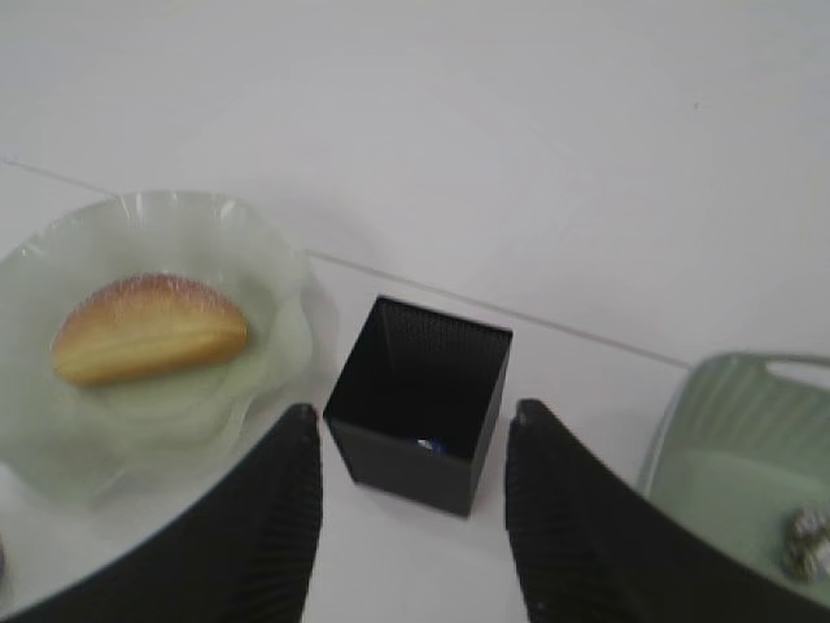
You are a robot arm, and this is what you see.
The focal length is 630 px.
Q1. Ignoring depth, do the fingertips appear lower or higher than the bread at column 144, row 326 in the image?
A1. The fingertips are lower in the image.

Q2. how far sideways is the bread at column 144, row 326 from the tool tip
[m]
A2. 0.152 m to the left to line up with the bread at column 144, row 326.

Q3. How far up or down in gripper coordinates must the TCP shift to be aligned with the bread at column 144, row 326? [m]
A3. The TCP, moving up or down in the gripper's own frame to center on the bread at column 144, row 326, needs to go 0.102 m down.

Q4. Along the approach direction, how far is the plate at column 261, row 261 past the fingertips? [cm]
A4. 30.4 cm or so.

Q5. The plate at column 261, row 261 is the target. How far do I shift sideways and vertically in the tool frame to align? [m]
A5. To center the plate at column 261, row 261 on the tool axis, the gripper moves 0.096 m to the left and 0.089 m down.

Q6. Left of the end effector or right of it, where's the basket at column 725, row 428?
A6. Right, judging by the image.

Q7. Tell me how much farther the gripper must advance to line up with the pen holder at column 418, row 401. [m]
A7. Something like 0.230 m.

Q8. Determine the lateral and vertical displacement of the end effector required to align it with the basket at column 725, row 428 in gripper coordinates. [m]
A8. The alignment correction needed for the basket at column 725, row 428 in the gripper's frame is 0.181 m to the right and 0.150 m down.

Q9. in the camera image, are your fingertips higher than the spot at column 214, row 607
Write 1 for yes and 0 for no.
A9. 1.

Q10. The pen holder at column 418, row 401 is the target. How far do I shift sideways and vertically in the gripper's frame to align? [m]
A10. The sideways and vertical offset from the gripper's axis to the pen holder at column 418, row 401 is 0.008 m to the right and 0.154 m down.

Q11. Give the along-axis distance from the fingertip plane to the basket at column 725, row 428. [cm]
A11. Close to 19.3 cm.

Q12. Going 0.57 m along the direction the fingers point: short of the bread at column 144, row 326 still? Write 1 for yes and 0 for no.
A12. 0

